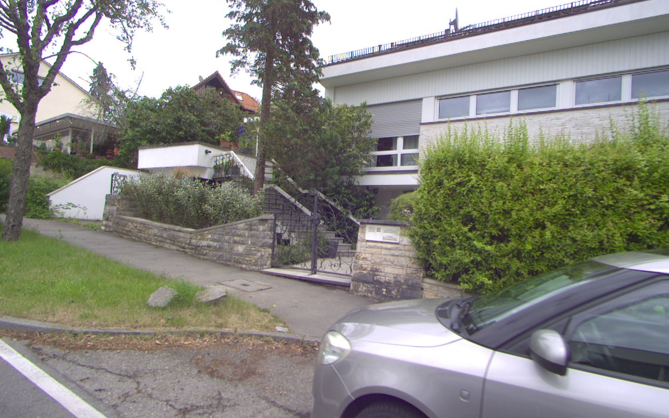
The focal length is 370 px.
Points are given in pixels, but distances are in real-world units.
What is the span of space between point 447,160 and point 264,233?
4.19 m

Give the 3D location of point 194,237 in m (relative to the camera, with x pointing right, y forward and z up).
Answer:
(-3.34, 9.00, -0.66)

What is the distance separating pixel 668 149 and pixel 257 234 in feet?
22.1

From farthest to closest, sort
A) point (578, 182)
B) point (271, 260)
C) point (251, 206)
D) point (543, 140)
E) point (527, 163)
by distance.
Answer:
point (251, 206), point (271, 260), point (543, 140), point (527, 163), point (578, 182)

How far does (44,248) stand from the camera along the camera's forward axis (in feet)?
21.8

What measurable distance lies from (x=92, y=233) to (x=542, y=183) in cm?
1120

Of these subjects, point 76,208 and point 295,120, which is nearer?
point 295,120

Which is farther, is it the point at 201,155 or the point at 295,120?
the point at 201,155

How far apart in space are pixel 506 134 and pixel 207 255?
6.70 metres

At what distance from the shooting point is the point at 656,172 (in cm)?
399

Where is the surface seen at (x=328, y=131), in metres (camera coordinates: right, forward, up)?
(-0.17, 11.16, 2.22)

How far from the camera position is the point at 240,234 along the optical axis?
817 cm

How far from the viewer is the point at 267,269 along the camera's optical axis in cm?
784

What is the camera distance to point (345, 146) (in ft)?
36.5

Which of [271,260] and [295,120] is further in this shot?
[295,120]

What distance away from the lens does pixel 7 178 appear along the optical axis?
26.4 feet

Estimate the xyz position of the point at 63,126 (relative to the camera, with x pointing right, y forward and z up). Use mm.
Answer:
(-18444, 26087, 5391)

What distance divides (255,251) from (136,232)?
4408 mm

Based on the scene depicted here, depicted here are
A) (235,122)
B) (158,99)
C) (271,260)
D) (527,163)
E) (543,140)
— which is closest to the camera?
(527,163)

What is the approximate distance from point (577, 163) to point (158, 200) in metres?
9.61

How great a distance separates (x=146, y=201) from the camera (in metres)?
11.1

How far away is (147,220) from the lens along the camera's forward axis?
37.9 ft

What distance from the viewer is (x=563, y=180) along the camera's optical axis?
4.54m
